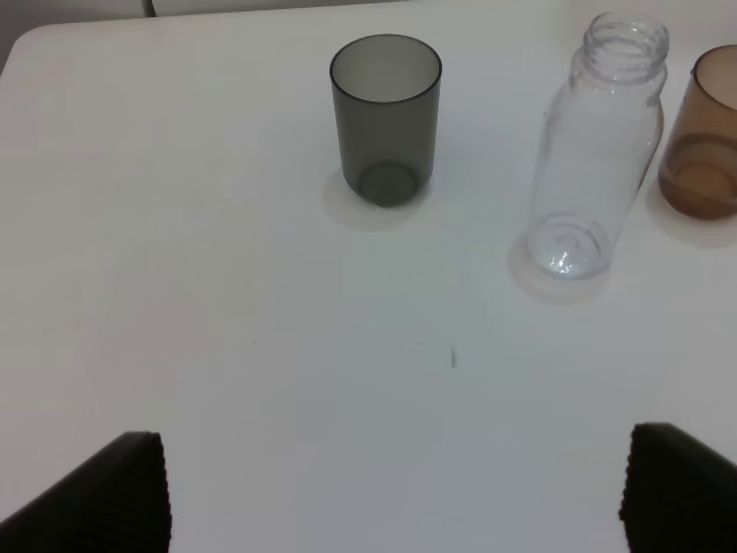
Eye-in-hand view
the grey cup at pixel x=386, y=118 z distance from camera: 42 centimetres
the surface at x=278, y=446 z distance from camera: 37 centimetres
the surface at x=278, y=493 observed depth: 36 centimetres
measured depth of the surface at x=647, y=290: 43 centimetres
